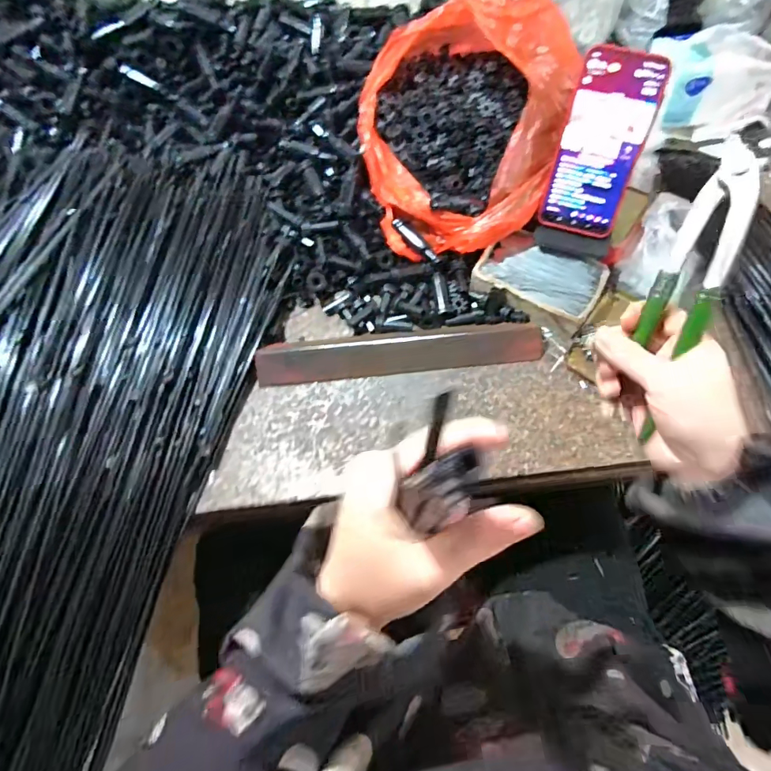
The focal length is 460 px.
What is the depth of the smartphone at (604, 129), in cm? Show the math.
Edges: (632, 49), (575, 234)
True size parallel to the image plane ≈ 18.9 cm
Size in the image = √((632 − 575)² + (234 − 49)²) = 194 px
Depth = focal length × true size ÷ size in the image = 460 × 18.9 ÷ 194 = 44.8 cm
